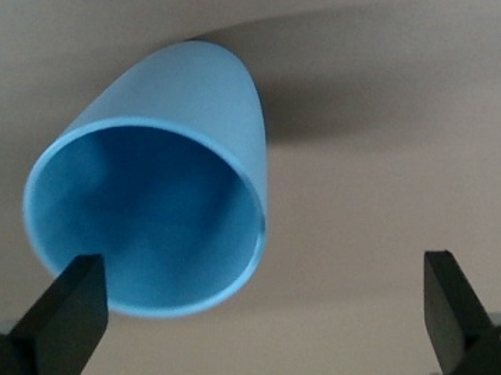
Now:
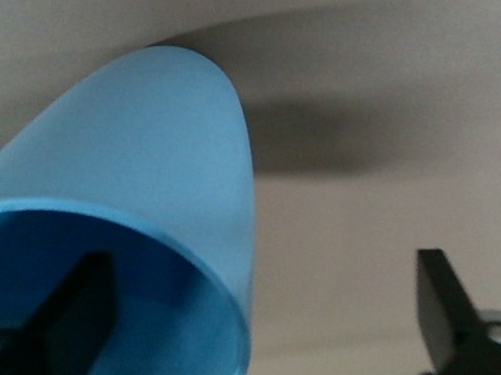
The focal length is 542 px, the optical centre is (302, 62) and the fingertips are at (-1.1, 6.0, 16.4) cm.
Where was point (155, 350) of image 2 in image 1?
[194, 252]
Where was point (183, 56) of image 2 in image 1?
[208, 49]
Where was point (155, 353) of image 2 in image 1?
[194, 253]
